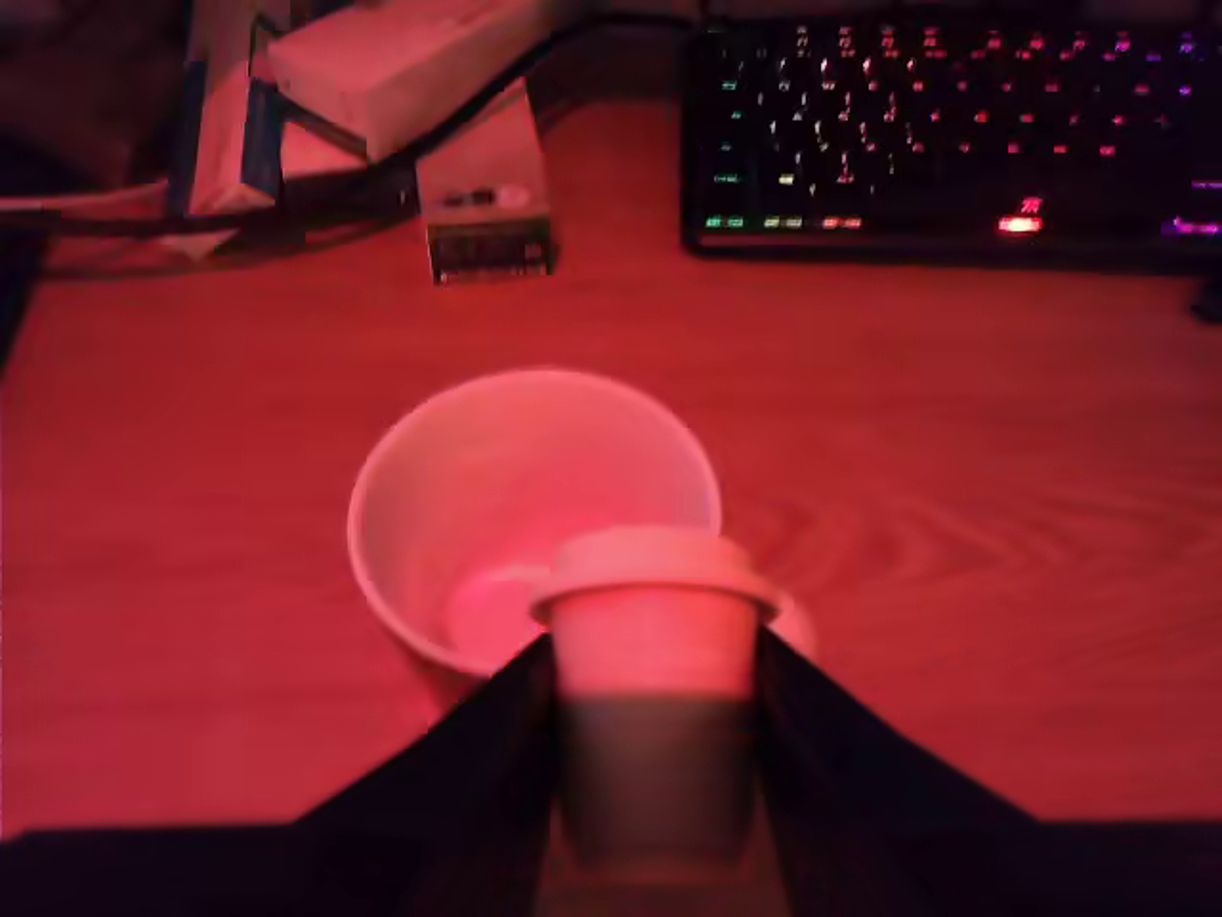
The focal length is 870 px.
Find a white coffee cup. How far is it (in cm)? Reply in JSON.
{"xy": [516, 501], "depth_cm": 24.1}
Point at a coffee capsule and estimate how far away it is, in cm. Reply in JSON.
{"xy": [655, 640], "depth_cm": 10.6}
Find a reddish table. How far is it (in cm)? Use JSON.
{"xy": [991, 497], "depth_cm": 29.7}
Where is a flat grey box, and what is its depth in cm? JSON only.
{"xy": [489, 203], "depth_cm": 34.2}
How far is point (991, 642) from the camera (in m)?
0.263
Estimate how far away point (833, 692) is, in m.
0.107
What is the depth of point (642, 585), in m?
0.107
